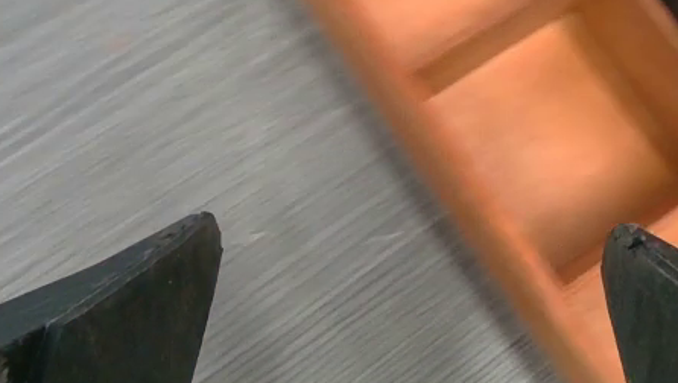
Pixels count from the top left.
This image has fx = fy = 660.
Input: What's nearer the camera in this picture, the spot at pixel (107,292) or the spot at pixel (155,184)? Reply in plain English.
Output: Looks like the spot at pixel (107,292).
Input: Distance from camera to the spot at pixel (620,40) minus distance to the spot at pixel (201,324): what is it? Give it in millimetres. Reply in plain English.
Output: Roughly 91 mm.
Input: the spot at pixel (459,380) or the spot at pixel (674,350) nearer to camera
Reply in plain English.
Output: The spot at pixel (674,350).
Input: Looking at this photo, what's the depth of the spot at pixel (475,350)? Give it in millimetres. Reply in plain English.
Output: 235 mm, roughly.
